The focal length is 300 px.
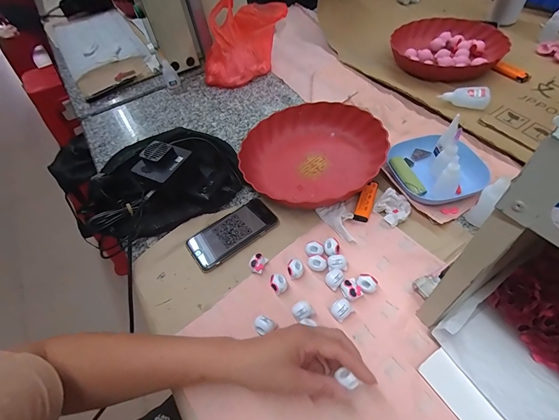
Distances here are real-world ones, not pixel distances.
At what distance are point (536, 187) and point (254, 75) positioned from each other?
706 mm

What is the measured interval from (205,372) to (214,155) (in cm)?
33.4

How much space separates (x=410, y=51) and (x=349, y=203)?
0.486 metres

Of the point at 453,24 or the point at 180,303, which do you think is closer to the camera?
the point at 180,303

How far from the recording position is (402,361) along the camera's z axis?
1.099 ft

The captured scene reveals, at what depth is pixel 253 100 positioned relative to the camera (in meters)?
0.709

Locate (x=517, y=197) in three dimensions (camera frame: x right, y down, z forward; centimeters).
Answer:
(14.6, -0.8, 18.3)

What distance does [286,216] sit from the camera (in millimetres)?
476

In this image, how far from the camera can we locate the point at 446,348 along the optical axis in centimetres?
32.5

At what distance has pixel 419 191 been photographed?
46.9cm

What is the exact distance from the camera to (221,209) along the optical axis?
1.632 ft

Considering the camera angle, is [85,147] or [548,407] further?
[85,147]

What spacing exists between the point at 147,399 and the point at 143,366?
23.2 centimetres

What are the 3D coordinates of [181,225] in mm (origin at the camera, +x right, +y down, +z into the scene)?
(-156, 24, 473)

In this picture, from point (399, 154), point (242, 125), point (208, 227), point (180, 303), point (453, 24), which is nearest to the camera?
point (180, 303)

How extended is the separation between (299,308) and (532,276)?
280 millimetres

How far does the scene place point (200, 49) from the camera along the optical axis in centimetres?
82.4

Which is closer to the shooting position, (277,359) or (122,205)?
(277,359)

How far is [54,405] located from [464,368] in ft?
1.272

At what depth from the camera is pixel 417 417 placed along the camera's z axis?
11.94 inches

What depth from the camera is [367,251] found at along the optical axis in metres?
0.422

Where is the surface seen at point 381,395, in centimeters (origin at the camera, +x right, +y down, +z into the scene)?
(11.0, 19.9, 32.1)

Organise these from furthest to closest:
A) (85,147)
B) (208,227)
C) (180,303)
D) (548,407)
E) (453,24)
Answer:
(85,147) → (453,24) → (208,227) → (180,303) → (548,407)
